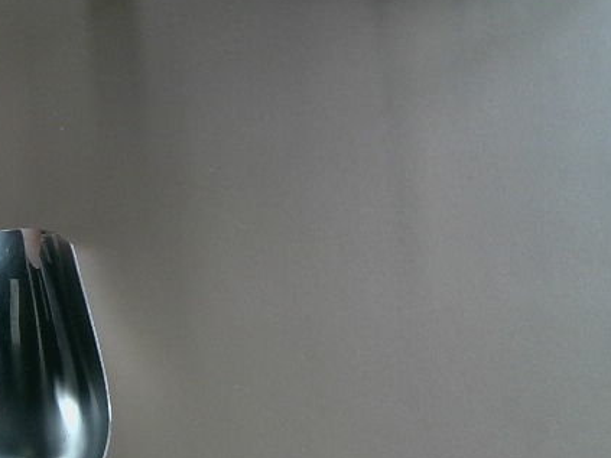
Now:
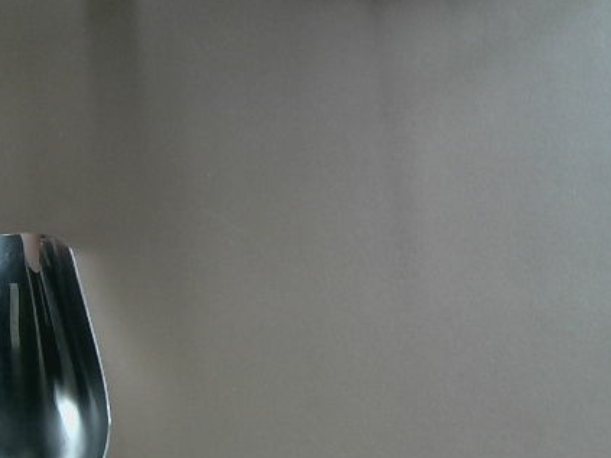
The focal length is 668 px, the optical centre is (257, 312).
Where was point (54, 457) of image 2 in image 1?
[54, 454]
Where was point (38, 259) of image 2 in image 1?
[38, 255]
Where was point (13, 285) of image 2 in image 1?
[14, 281]
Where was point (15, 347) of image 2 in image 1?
[15, 343]
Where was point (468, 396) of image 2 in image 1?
[472, 394]
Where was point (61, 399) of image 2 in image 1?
[62, 396]
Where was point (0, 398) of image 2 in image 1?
[0, 394]
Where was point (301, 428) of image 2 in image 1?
[303, 426]
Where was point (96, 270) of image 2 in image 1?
[97, 266]
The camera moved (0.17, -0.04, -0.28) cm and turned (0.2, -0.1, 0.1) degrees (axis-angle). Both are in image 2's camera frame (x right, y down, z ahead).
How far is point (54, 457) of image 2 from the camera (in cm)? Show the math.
In image 1: (54, 454)
Lens distortion: small
With the camera's turn undone = (54, 454) rotated by (-0.2, 0.1, -0.1) degrees = (55, 457)
Disparity in x = 55 - 54 = 1 px, too small to triangulate
Depth ≈ 32.6 cm
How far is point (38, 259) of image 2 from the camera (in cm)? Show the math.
In image 1: (38, 255)
Lens distortion: small
With the camera's turn undone = (38, 255) rotated by (-0.2, 0.1, -0.1) degrees = (39, 258)
Disparity in x = 39 - 38 = 1 px, too small to triangulate
Depth ≈ 33.7 cm
